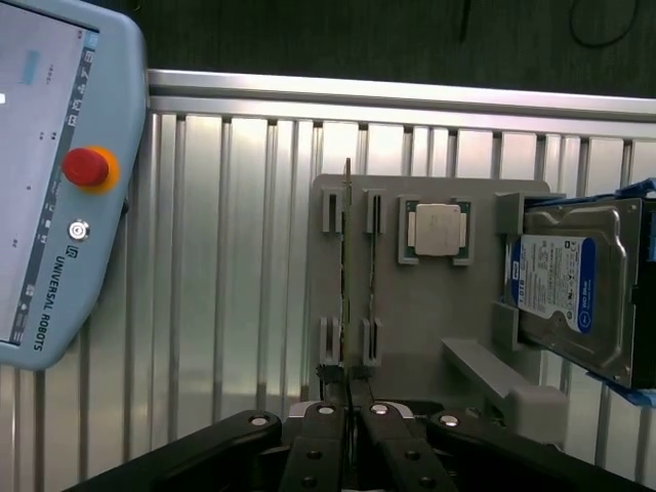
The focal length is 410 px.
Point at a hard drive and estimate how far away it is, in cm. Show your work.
Location: (579, 267)
Edges: (579, 200), (579, 364)
Size in the image = 364 - 200 = 164 px
Actual size ≈ 10.2 cm
Distance from the camera = focal length × actual size / size in the image = 410 × 10.2 / 164 = 25.5 cm
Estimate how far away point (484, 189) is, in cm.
35.1
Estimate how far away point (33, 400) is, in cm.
36.0
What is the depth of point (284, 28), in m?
1.17
